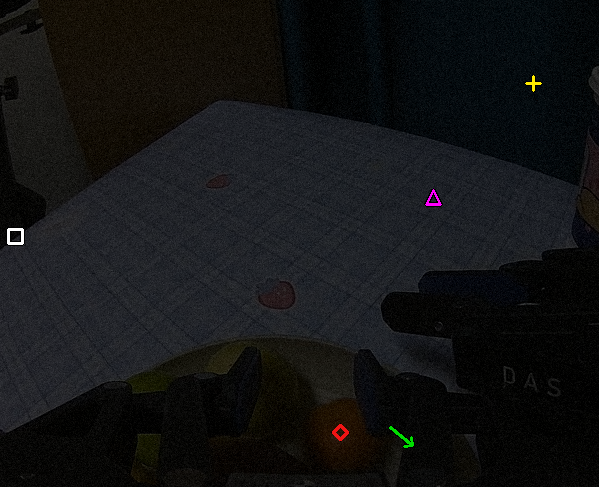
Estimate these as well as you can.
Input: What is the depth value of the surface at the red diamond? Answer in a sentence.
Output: I'd estimate 0.142 m.
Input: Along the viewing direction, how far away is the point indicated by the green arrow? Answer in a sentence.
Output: It's roughly 0.068 m from the lens.
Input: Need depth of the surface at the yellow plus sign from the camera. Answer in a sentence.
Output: It's about 0.314 m away.
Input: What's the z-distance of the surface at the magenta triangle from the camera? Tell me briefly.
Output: Close to 0.302 m.
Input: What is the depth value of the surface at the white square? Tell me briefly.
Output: Roughly 0.764 m from the viewpoint.
